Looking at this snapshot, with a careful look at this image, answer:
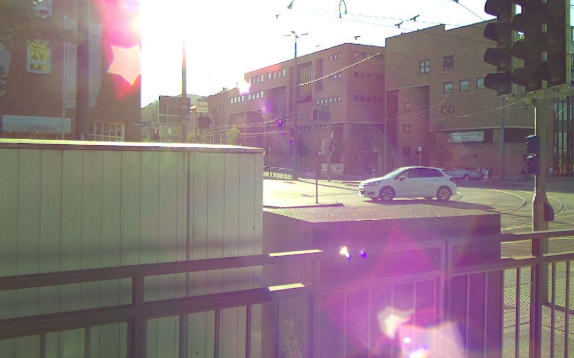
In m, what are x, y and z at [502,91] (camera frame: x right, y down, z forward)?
(2.36, -0.92, 5.19)

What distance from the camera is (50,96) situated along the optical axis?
2570cm

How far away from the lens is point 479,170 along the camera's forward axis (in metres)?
51.5

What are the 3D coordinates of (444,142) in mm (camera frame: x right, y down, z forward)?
(20619, -4608, 62806)

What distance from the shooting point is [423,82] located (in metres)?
71.4

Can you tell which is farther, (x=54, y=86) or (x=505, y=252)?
(x=54, y=86)

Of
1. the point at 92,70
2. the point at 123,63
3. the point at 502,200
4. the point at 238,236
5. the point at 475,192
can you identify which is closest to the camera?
the point at 238,236

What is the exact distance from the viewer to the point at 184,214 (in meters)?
13.6

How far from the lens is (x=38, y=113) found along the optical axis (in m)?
25.4

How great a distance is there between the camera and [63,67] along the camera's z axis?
21731 mm

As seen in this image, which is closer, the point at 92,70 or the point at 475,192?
the point at 92,70

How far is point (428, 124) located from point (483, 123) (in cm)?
874

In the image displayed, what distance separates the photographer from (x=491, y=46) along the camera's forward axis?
509 centimetres

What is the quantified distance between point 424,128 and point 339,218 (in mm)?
63346

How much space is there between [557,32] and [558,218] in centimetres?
1072

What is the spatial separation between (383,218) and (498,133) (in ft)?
155

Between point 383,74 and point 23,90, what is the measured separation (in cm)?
6010

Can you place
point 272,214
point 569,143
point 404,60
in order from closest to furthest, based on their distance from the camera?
point 272,214 < point 569,143 < point 404,60

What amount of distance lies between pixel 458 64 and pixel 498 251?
63.0m

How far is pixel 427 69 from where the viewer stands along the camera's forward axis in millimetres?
69920

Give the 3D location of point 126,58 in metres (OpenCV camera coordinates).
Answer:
(-9.03, -6.59, 27.31)

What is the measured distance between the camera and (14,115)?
81.5ft

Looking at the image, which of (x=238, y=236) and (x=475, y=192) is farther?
(x=475, y=192)
